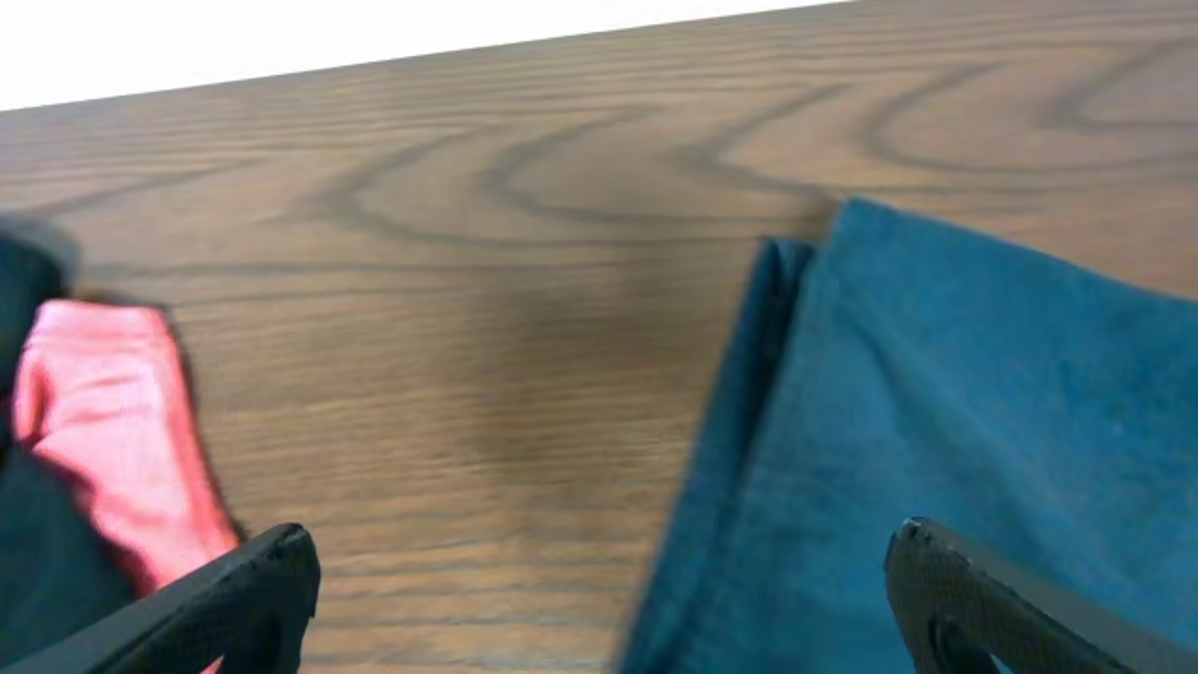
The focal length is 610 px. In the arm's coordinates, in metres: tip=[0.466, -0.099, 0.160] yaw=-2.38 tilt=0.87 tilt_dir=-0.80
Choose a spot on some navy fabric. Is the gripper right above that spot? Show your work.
Navy fabric: at (959, 382)
Where the gripper would land: (606, 587)
Gap right in the picture ~ 0.158 m
Gap up in the picture ~ 0.084 m
Picture right, in the arm's axes = (cos(yaw), sin(yaw)) = (cos(-2.38), sin(-2.38)) = (-0.724, -0.690)
Picture up, in the arm's axes = (-sin(yaw), cos(yaw)) = (0.690, -0.724)
Move = gap right * picture right + gap up * picture up = 0.158 * (-0.724, -0.690) + 0.084 * (0.690, -0.724) = (-0.056, -0.170) m
Goal = tip + move = (0.466, -0.099) + (-0.056, -0.170) = (0.410, -0.269) m
Distance to move = sqrt((-0.056)**2 + (-0.170)**2) = 0.179 m
Lined up (within 0.02 m)? 0.179 >= 0.02, so no
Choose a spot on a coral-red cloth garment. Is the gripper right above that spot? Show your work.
Coral-red cloth garment: at (102, 401)
Where the gripper would land: (606, 587)
Gap right in the picture ~ -0.228 m
Gap up in the picture ~ 0.075 m
Picture right, in the arm's axes = (cos(yaw), sin(yaw)) = (cos(-2.38), sin(-2.38)) = (-0.724, -0.690)
Picture up, in the arm's axes = (-sin(yaw), cos(yaw)) = (0.690, -0.724)
Move = gap right * picture right + gap up * picture up = -0.228 * (-0.724, -0.690) + 0.075 * (0.690, -0.724) = (0.217, 0.103) m
Goal = tip + move = (0.466, -0.099) + (0.217, 0.103) = (0.683, 0.004) m
Distance to move = sqrt(0.217**2 + 0.103**2) = 0.240 m
Lined up (within 0.02 m)? 0.240 >= 0.02, so no
